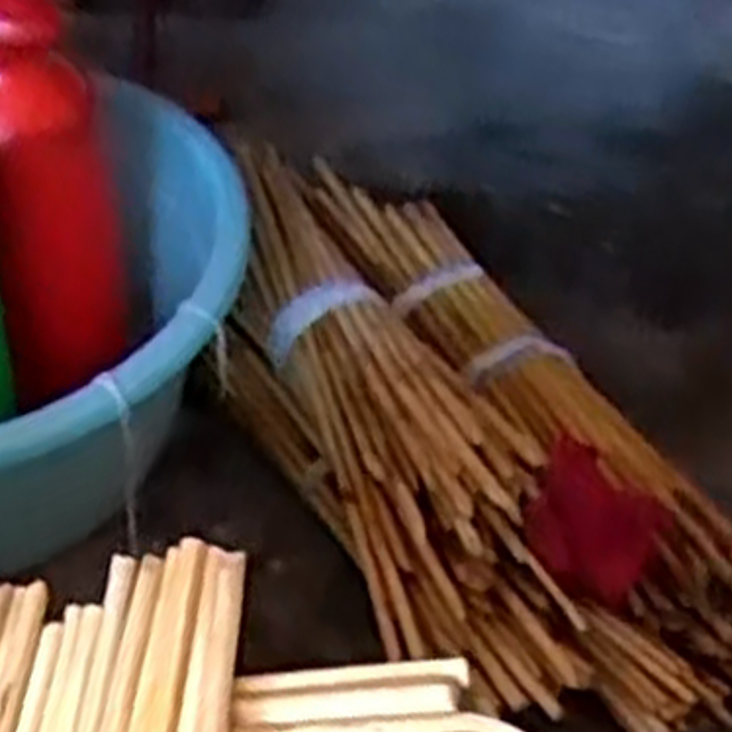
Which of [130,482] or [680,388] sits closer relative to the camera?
[130,482]

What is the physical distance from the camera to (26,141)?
2.978ft

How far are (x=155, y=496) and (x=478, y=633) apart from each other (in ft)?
0.920

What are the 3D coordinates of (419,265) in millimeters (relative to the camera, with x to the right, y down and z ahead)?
(43, -81, 1134)

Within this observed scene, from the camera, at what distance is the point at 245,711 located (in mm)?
432

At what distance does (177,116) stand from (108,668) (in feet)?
2.144

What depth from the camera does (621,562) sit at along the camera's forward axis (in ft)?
2.823

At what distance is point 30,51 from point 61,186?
0.108 metres

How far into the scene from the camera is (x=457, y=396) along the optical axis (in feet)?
3.033

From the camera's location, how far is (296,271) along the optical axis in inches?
42.11

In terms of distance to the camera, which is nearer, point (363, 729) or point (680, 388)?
point (363, 729)

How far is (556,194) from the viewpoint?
47.32 inches

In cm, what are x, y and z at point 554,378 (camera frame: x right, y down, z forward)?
(13.2, 0.9, 99.0)

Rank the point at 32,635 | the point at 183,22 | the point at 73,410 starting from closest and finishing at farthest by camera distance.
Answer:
1. the point at 32,635
2. the point at 73,410
3. the point at 183,22

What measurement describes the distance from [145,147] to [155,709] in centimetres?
67.4

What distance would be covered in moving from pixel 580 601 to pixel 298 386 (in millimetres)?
255

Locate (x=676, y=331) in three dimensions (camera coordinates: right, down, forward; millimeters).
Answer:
(237, -26, 1089)

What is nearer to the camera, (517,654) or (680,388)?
(517,654)

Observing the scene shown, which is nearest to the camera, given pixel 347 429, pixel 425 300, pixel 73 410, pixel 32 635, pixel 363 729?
pixel 363 729

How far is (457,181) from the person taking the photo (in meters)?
1.237

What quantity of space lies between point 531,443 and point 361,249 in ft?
0.862

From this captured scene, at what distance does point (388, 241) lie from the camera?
1.129m

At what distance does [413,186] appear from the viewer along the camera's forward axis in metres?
1.277
